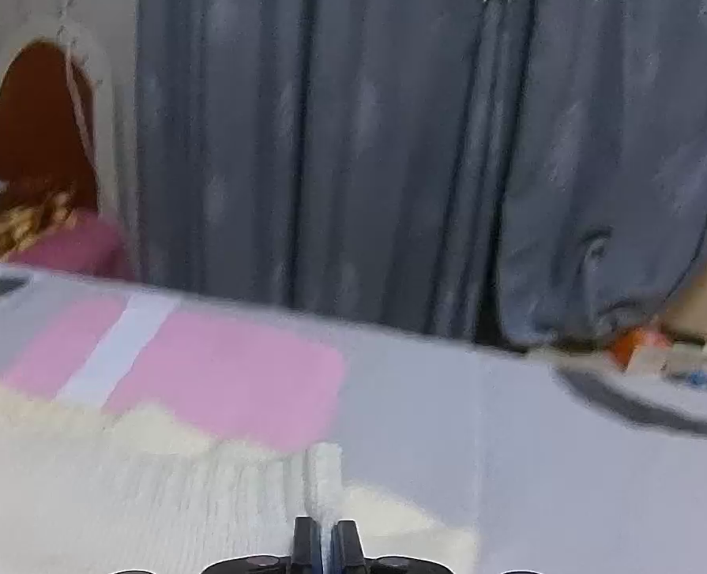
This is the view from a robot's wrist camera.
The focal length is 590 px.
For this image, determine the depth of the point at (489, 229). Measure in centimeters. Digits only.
107.2
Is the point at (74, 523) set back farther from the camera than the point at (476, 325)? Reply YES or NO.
NO.
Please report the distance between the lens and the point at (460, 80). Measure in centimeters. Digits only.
103.4
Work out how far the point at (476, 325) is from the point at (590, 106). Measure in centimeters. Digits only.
47.5
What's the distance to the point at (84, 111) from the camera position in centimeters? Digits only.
117.7
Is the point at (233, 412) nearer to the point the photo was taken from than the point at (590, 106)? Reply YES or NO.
YES.
